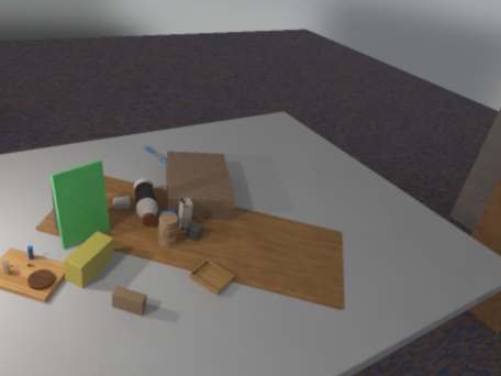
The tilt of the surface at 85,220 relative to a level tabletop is 79 degrees.
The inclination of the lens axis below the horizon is 33 degrees.
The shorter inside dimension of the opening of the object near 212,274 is 53 millimetres.
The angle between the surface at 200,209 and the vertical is 0 degrees.
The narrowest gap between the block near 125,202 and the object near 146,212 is 13 millimetres.
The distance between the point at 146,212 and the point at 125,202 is 87 millimetres.
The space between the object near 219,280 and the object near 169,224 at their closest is 85 millimetres.
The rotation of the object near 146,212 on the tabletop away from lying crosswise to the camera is 73 degrees.
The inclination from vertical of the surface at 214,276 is 89 degrees.
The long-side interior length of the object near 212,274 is 65 millimetres.
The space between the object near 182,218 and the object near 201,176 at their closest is 15 millimetres.
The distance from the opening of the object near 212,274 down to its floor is 9 millimetres.
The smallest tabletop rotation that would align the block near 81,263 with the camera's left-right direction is 69 degrees.
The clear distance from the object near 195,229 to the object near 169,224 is 24 millimetres.
